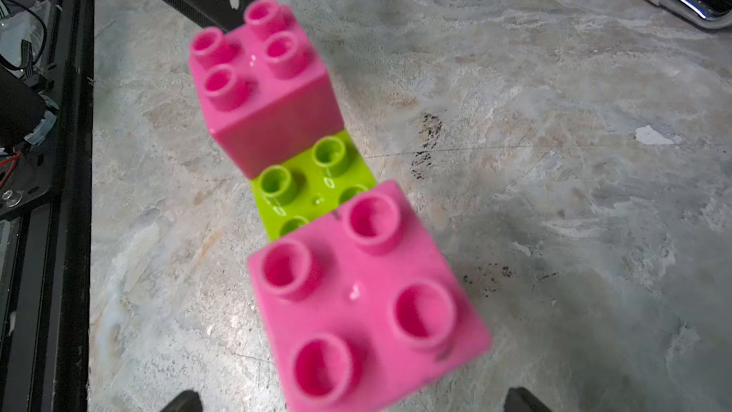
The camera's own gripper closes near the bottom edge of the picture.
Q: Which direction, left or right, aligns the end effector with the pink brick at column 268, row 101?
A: Left
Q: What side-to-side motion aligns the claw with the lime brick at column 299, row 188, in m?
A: Left: 0.014 m
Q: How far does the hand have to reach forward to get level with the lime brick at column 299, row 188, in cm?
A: 2.1 cm
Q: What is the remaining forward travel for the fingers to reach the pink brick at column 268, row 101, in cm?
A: 2.0 cm
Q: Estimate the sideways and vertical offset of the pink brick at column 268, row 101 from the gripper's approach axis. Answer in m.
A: Left: 0.020 m and up: 0.077 m
